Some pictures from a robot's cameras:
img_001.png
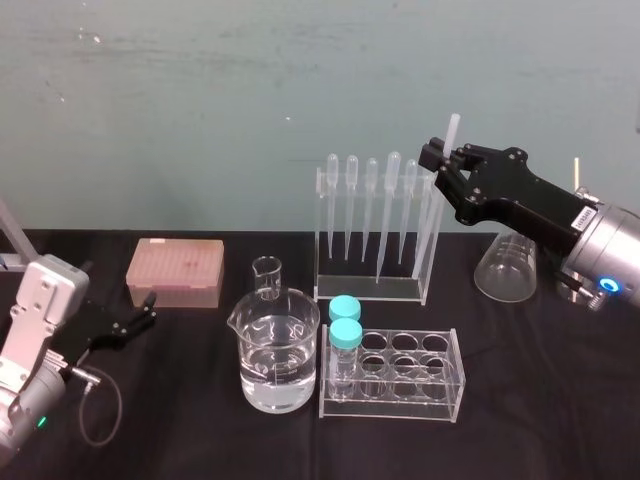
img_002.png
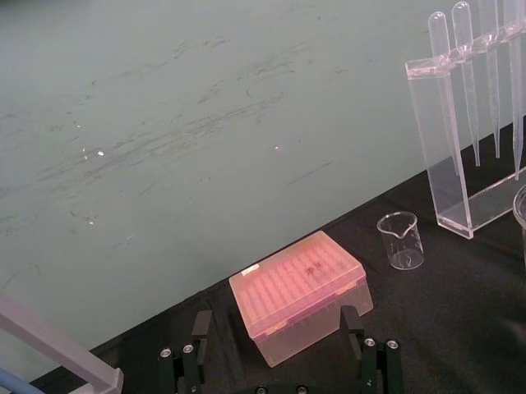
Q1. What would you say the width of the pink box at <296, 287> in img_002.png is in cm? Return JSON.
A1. {"answer_cm": 11.6}

